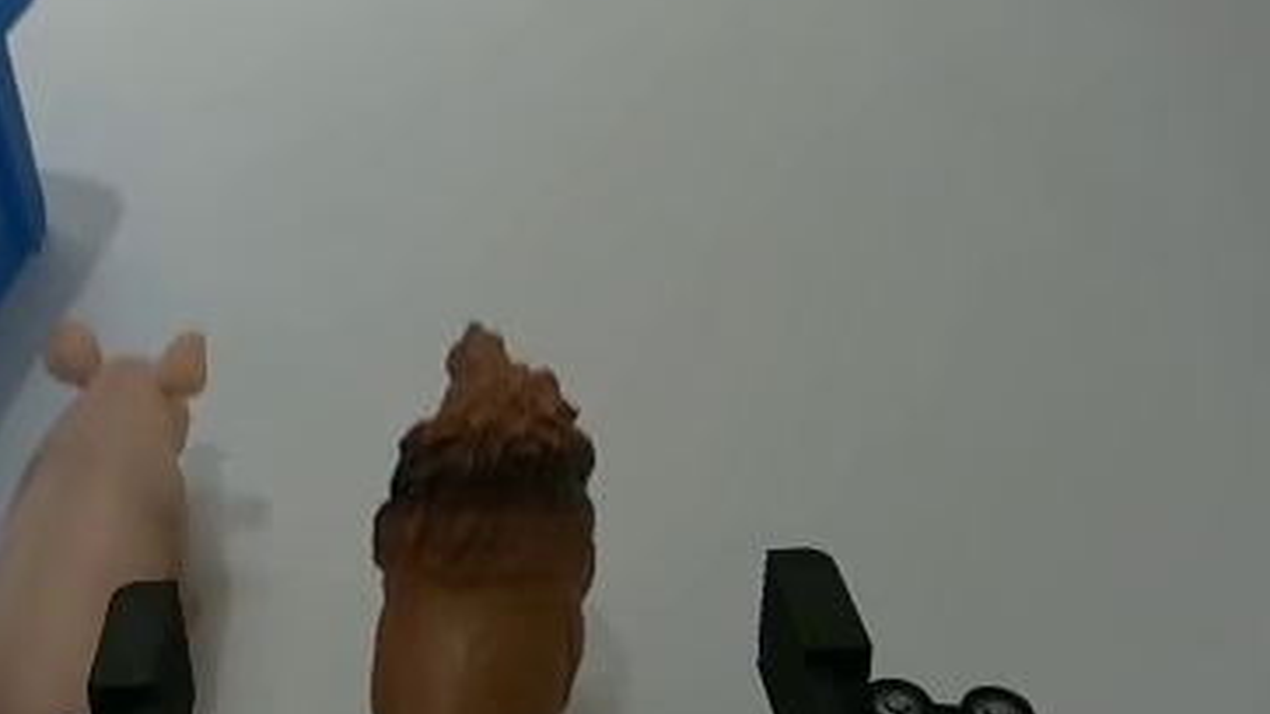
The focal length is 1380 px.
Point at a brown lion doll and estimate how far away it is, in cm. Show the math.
Pixel: (484, 547)
Edges: (381, 608), (583, 627)
Size in pixels = sqrt((583 - 381)^2 + (627 - 608)^2) = 203 px
Real size: about 2.9 cm
Distance = focal length * real size / size in pixels = 1380 * 2.9 / 203 = 19.7 cm
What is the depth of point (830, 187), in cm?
34.6
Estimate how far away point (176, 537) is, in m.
0.230
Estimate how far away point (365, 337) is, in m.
0.311
